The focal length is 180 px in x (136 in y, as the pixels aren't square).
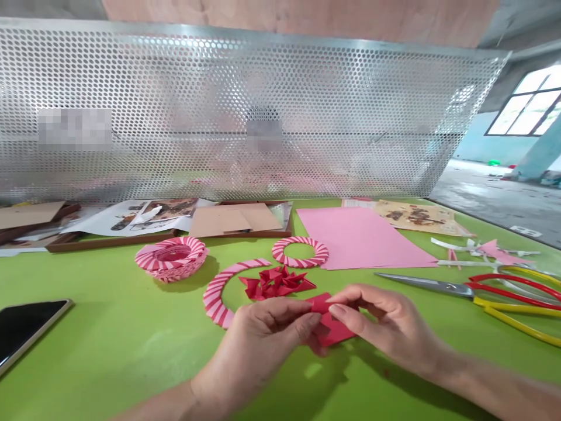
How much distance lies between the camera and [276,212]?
1.656 feet

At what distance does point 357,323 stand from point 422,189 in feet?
2.322

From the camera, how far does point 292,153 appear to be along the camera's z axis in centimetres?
104.7

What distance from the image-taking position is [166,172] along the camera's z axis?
926 millimetres

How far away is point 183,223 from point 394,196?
71.6cm

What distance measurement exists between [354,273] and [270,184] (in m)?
0.591

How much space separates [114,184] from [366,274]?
0.945 metres

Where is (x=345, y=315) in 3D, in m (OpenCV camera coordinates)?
(0.058, 0.124, 0.166)

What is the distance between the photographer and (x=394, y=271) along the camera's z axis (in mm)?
316

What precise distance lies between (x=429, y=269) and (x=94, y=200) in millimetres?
934

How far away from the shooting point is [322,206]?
0.591 m

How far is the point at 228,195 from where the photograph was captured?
66.6cm

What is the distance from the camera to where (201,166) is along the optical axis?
3.360 feet

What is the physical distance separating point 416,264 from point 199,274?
378 millimetres

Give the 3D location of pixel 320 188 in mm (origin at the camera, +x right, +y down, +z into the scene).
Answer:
(173, -128, 785)

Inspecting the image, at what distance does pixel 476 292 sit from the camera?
264mm

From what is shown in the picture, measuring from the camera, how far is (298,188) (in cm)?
78.2

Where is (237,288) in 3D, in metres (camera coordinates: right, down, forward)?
(-0.064, 0.155, 0.278)
